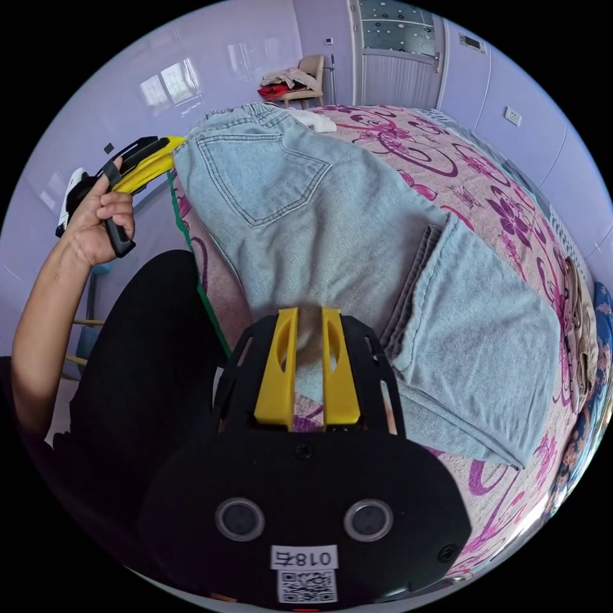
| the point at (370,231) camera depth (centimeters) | 18 |
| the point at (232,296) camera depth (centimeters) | 19 |
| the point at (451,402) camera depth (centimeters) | 12 |
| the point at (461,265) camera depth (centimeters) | 15 |
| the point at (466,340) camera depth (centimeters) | 14 |
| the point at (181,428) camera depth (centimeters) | 15 |
